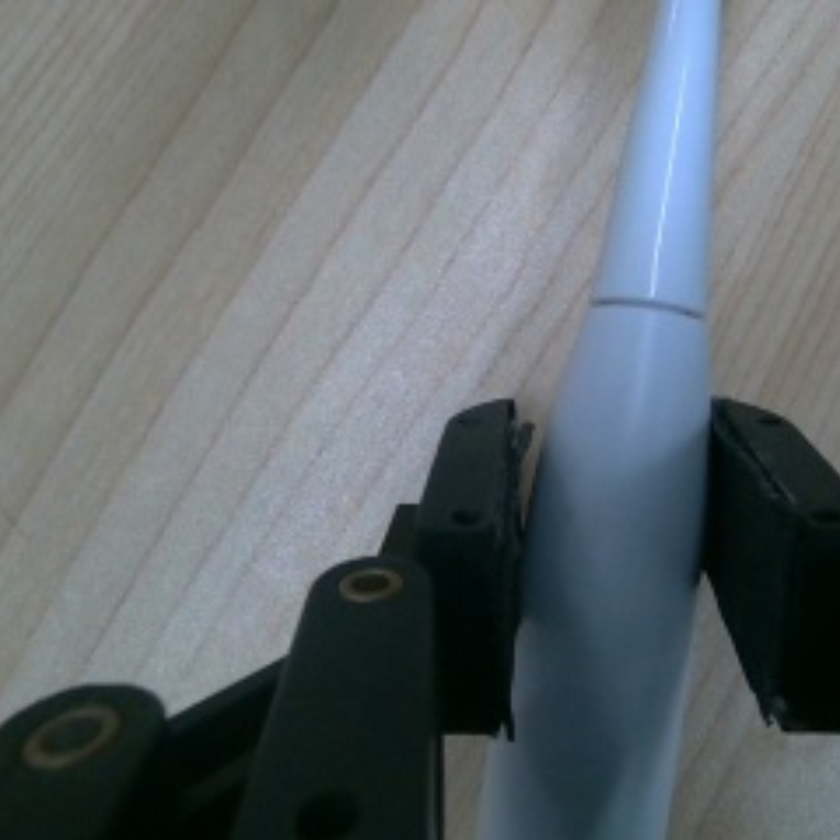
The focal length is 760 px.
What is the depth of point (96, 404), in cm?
11.5
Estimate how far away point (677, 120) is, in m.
0.09
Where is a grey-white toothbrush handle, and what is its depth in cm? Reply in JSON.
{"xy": [624, 509], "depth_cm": 8.7}
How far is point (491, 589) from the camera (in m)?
0.07
